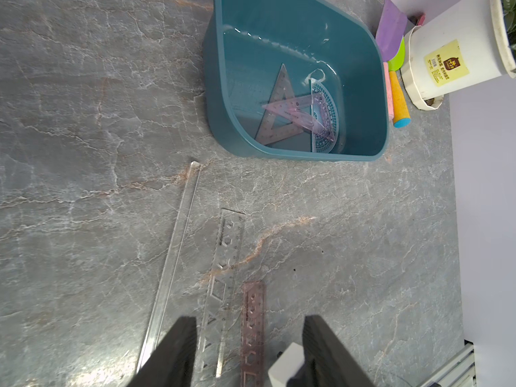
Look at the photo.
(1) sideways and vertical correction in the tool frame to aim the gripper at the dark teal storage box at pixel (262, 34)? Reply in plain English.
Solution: To line the gripper up with the dark teal storage box at pixel (262, 34) in its own frame, it should move 0.8 inches to the right and 5.2 inches up.
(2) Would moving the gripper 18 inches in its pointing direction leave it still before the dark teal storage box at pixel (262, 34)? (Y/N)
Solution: N
